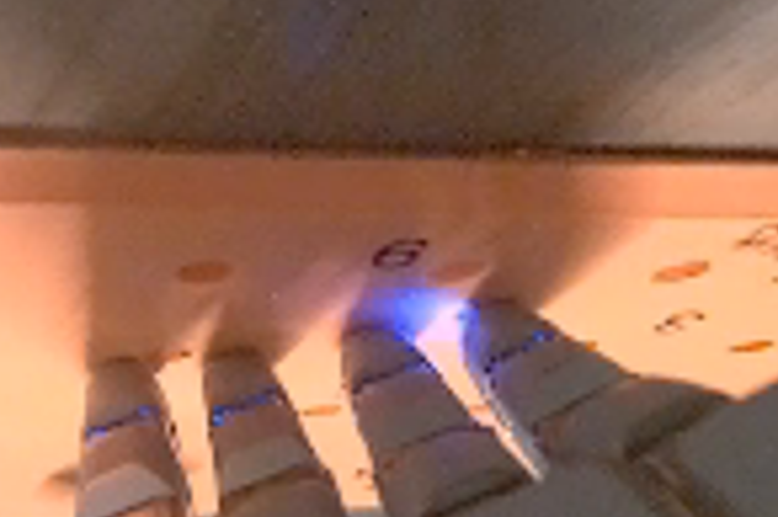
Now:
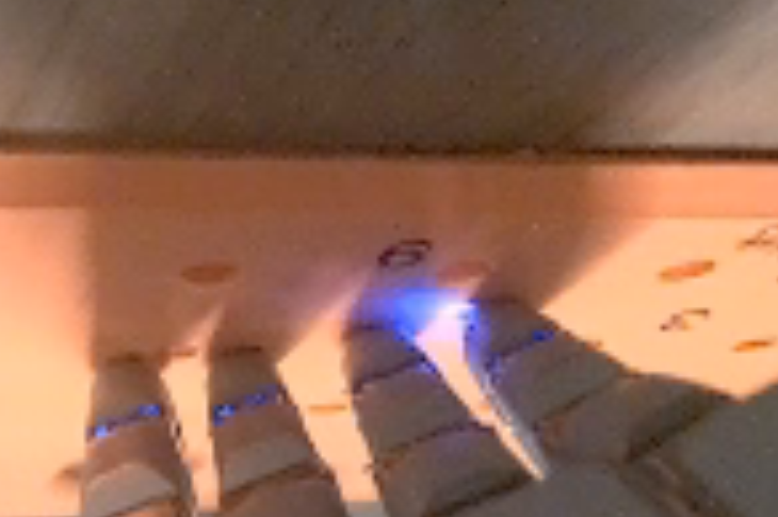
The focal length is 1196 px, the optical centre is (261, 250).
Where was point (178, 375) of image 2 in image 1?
[173, 376]
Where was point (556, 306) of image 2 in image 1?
[553, 307]
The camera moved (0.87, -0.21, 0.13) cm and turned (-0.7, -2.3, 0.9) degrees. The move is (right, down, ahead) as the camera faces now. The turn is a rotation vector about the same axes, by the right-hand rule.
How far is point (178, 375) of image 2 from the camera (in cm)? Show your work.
Match in image 1: (173, 376)
Lens distortion: small, but non-square pixels can throw off triangulation
Depth ≈ 18.7 cm
